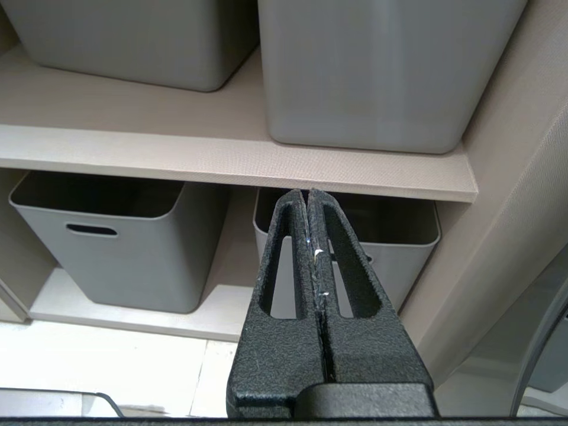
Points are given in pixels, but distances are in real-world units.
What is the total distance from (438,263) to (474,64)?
0.885 ft

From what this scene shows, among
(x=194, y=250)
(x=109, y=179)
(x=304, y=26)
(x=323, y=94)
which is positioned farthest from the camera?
(x=109, y=179)

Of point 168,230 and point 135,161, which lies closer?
point 135,161

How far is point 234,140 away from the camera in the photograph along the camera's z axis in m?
0.49

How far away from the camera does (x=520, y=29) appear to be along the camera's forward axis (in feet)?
1.19

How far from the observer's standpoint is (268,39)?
1.258ft

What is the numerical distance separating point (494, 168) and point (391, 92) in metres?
0.13

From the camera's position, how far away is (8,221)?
2.233 ft

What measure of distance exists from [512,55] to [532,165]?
115 millimetres

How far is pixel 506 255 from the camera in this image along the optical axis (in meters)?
0.43

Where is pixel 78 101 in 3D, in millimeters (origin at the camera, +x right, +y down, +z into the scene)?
(-298, -162, 547)

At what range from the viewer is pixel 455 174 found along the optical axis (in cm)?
45.2

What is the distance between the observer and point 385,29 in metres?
0.36

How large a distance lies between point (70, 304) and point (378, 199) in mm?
670

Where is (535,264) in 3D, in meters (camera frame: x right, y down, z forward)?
(0.276, 0.057, 0.427)

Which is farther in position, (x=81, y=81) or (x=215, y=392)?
(x=215, y=392)

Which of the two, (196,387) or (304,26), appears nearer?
(304,26)

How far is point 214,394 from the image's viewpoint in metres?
0.70

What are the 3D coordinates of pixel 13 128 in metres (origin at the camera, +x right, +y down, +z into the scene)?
(-0.361, -0.112, 0.499)

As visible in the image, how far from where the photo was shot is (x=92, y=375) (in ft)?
2.36

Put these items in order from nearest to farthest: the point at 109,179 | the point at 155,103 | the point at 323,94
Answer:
the point at 323,94
the point at 155,103
the point at 109,179

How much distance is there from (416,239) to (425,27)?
32.8 cm

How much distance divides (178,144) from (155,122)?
60 millimetres
